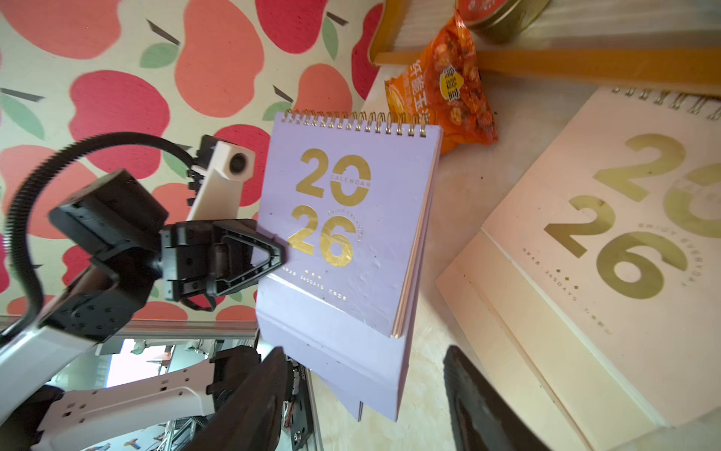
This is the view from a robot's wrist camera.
What is the position of the orange snack packet relative to the gripper's fingertip point, as x, y, z in inches with camera axes x right, y up, z backward?
(3.2, 7.0, -6.6)
